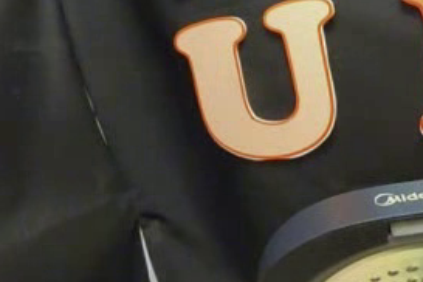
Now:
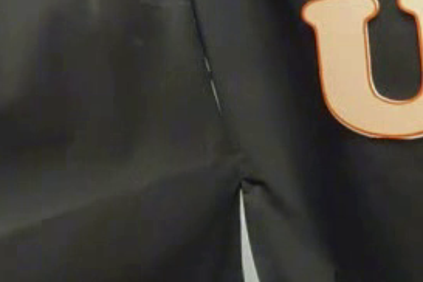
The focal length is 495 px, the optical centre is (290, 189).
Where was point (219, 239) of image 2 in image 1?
[123, 276]
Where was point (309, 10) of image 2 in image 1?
[180, 38]
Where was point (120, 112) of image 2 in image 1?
[2, 162]
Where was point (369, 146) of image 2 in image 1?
[255, 169]
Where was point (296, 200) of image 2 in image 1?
[198, 229]
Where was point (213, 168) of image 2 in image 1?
[106, 208]
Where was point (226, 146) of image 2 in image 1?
[118, 184]
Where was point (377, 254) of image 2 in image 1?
hidden
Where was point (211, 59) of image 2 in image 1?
[94, 97]
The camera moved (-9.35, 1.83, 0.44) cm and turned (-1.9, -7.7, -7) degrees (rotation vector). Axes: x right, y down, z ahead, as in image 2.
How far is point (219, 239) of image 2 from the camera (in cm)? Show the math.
Match in image 1: (123, 276)
Lens distortion: too large to triangulate
Depth by eye ~ 112.5 cm
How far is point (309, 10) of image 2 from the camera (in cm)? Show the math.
Match in image 1: (180, 38)
Lens distortion: too large to triangulate
Depth by eye ~ 100.9 cm
